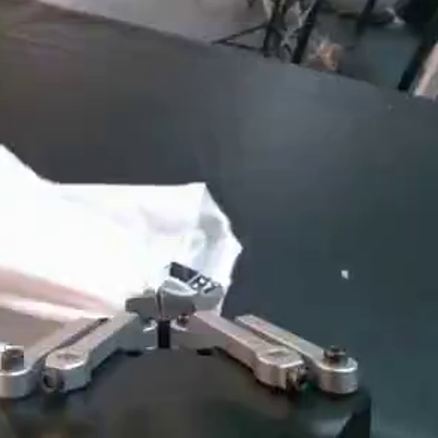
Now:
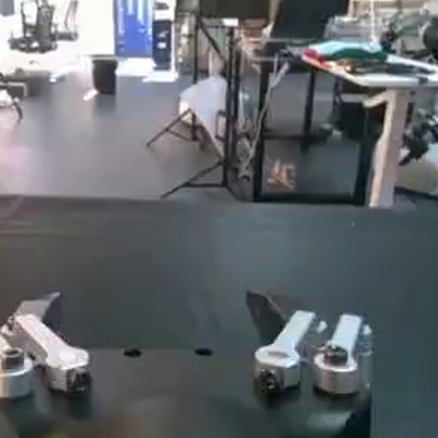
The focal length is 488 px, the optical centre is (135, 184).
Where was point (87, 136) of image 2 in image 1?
out of view
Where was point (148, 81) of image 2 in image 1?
out of view
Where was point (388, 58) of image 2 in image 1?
out of view
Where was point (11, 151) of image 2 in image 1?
out of view
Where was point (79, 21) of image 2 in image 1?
out of view
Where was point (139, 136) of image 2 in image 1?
out of view
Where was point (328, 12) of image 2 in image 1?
out of view
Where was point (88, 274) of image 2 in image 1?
[94, 97]
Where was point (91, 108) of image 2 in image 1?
out of view
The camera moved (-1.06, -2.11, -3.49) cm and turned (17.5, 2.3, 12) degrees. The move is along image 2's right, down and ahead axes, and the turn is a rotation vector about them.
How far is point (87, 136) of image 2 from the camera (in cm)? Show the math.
In image 1: out of view, so can't triangulate
Depth by eye ≈ 383.8 cm
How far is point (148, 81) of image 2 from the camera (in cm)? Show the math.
In image 1: out of view, so can't triangulate
Depth by eye ≈ 598.0 cm
